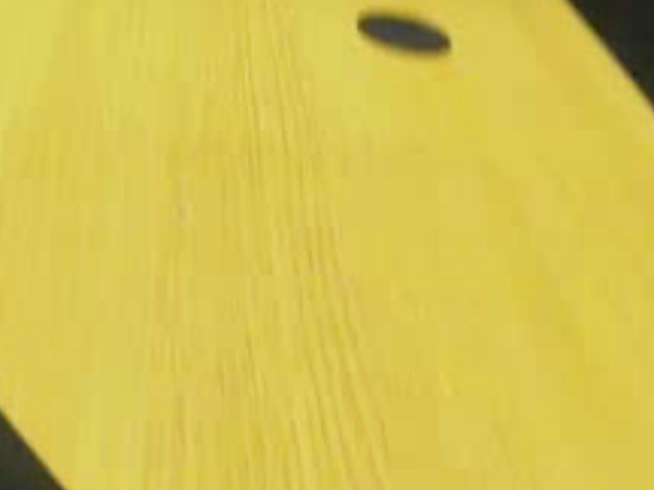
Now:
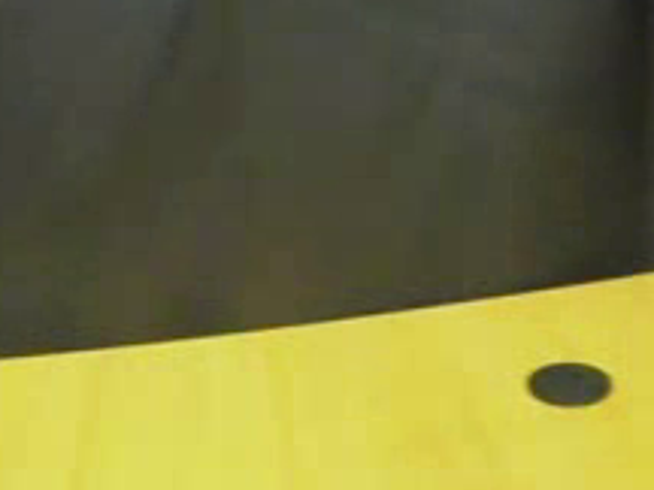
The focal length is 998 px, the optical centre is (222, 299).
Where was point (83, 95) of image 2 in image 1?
out of view
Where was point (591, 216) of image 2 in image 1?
out of view
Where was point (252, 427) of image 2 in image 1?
out of view
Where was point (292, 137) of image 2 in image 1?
out of view
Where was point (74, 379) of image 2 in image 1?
out of view
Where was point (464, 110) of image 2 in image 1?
out of view
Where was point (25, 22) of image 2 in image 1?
out of view
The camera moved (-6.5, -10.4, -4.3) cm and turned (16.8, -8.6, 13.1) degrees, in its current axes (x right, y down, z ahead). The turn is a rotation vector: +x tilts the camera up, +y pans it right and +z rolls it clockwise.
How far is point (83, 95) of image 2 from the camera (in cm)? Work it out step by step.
Match in image 1: out of view, so can't triangulate
Estimated depth ≈ 73.5 cm
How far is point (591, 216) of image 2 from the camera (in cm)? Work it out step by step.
Match in image 1: out of view, so can't triangulate
Estimated depth ≈ 78.5 cm
